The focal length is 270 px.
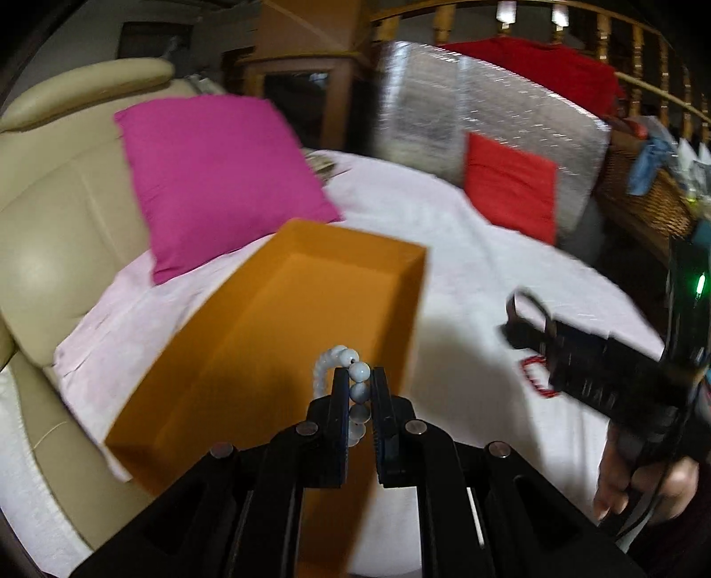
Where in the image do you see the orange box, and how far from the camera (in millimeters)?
[285,338], 285 millimeters

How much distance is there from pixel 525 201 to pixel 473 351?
79.6 centimetres

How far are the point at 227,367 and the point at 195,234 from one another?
0.214m

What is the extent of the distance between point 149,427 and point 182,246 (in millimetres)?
258

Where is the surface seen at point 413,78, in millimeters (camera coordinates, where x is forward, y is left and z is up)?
(766, -229, 879)

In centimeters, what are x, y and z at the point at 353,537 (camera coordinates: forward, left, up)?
(11.8, 0.1, -13.7)

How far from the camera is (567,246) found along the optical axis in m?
0.969

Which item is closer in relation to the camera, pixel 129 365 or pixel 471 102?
pixel 129 365

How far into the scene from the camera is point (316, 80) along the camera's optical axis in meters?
0.696

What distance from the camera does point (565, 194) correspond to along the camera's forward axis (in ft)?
2.758

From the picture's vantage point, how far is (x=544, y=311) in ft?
0.692

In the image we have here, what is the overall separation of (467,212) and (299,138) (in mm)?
666

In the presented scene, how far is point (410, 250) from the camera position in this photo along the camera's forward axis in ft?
1.138

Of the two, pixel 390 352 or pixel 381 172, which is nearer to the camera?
pixel 390 352

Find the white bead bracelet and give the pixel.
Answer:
[351, 391]

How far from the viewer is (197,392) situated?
8.83 inches

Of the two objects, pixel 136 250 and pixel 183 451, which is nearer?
pixel 183 451

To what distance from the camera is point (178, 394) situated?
0.211 meters

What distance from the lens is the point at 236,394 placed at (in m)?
0.230
